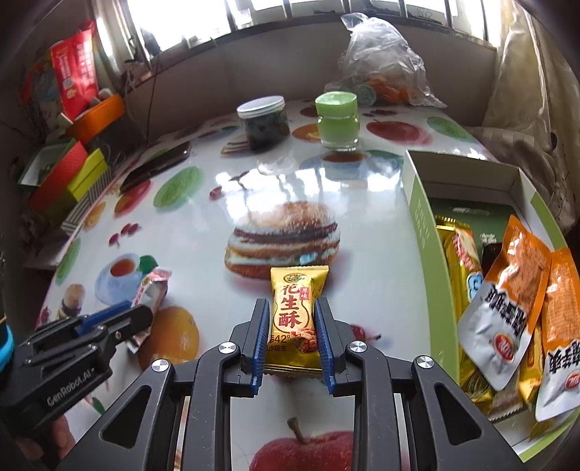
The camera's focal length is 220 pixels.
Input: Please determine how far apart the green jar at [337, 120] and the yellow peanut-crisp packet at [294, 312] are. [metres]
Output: 0.219 metres
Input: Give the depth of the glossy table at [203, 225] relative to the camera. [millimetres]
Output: 212 millimetres
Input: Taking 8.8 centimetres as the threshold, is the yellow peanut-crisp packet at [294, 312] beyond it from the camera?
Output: yes
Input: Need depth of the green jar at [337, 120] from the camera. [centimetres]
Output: 22.5 centimetres
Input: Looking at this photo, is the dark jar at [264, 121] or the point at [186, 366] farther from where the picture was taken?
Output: the dark jar at [264, 121]
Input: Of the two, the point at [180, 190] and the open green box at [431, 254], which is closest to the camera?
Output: the open green box at [431, 254]
